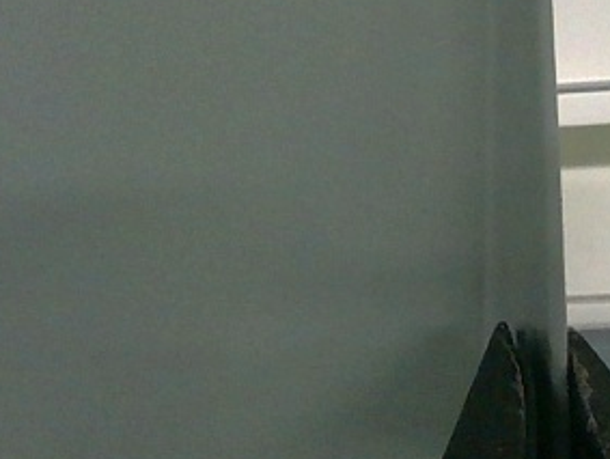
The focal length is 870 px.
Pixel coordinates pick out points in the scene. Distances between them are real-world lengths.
need distance point (539, 128) to point (85, 154)
No need to be exact. Answer: approx. 67 millimeters
Work out how far point (242, 31) is from the camera's viewpoint. No need to be exact. Answer: approx. 139 millimeters
Can you estimate how far point (242, 31) is from point (192, 311)? No need to be exact. Answer: approx. 47 millimeters
Which is closest to the camera between point (85, 154) and point (539, 128)? Answer: point (539, 128)
What depth does the camera see point (354, 307) at? No need to be exact. Answer: approx. 113 millimeters
Estimate how far point (356, 104) lies from point (498, 203) in the physical scene. No need to be exact. Answer: approx. 26 millimeters
How far is point (498, 203) from me, looking through this camera? No need to be exact. Answer: approx. 121 millimeters
